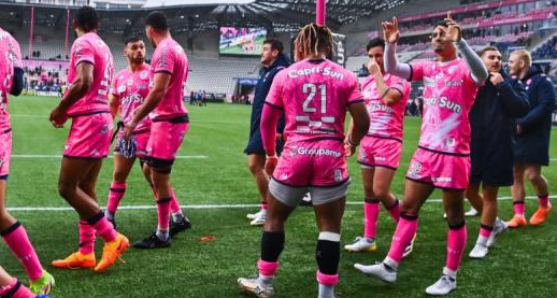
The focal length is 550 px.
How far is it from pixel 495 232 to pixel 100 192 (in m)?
5.38

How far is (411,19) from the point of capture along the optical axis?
51.1 metres

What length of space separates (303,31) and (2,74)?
1.91 m

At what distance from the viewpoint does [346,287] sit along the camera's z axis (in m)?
4.34

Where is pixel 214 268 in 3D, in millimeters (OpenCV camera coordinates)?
(-538, 999, 4629)

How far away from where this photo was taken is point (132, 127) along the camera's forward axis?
4.86 meters

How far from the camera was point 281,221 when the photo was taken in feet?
12.5

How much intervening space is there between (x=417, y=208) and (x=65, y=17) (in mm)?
62902

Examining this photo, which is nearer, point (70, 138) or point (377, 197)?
point (70, 138)

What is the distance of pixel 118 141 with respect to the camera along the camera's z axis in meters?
5.37

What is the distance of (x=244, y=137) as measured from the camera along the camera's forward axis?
17.5 metres

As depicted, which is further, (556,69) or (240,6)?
(240,6)

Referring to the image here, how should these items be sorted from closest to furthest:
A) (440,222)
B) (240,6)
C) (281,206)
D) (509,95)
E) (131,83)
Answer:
(281,206), (509,95), (131,83), (440,222), (240,6)

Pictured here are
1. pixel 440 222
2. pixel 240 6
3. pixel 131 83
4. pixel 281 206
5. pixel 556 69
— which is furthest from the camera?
pixel 240 6

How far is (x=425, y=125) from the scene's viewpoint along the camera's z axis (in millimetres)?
4297

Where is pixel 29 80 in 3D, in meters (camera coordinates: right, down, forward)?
(-24.72, -6.83, 53.59)

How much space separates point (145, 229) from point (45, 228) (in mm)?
1034

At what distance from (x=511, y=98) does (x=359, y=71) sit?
4747 centimetres

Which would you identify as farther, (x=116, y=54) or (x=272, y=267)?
(x=116, y=54)

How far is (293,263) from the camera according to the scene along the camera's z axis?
193 inches

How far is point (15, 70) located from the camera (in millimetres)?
3300

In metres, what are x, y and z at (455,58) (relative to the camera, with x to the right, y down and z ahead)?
(1.38, -0.71, 4.37)

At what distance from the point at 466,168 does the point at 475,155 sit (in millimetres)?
1920
